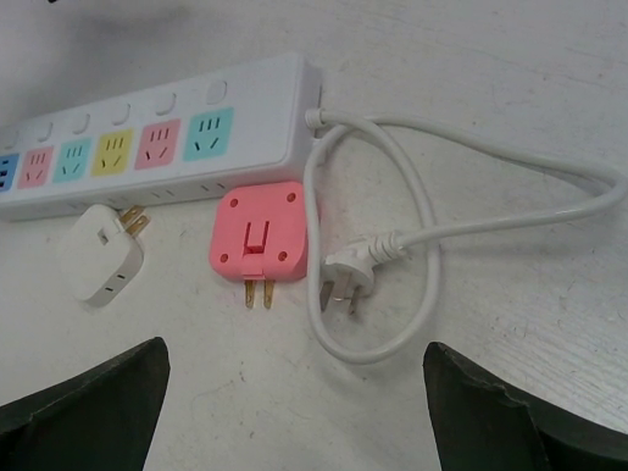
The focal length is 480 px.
the white plug near (x=99, y=255) real width (inches) = 3
estimated 3D distance, the white plug near (x=99, y=255) to the pink plug near (x=259, y=234) (inches) = 5
